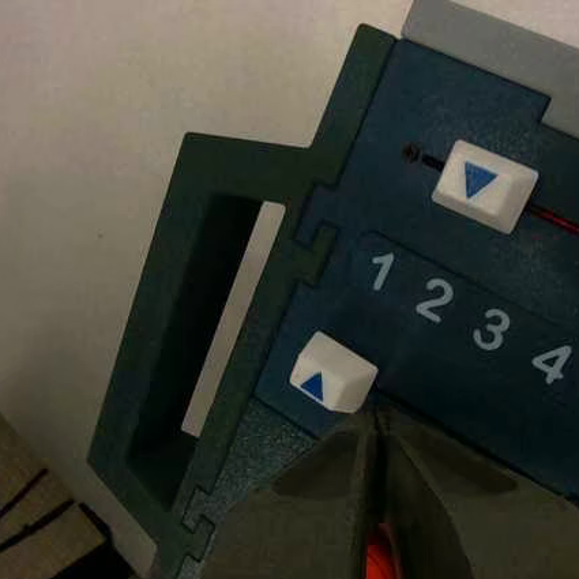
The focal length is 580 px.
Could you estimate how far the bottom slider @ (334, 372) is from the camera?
140 mm.
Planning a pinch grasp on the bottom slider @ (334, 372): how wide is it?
19 mm.
